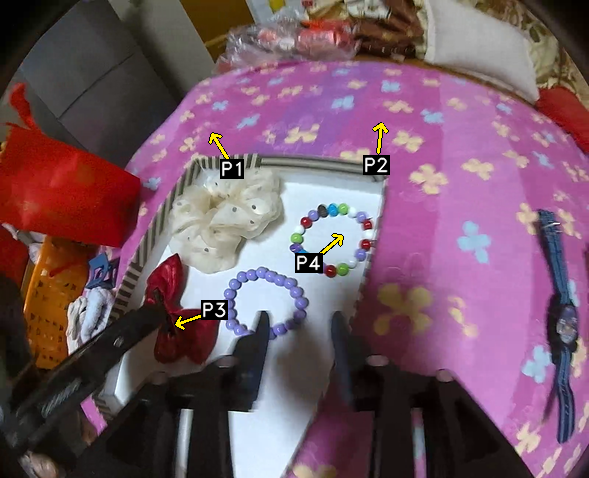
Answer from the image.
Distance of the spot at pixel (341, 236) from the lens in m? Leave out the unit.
0.185
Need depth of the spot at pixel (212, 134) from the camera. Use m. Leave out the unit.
0.334
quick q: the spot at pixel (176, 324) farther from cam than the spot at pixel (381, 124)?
no
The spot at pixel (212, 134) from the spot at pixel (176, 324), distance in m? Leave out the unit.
0.322
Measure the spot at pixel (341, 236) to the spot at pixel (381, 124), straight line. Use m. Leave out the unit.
0.182
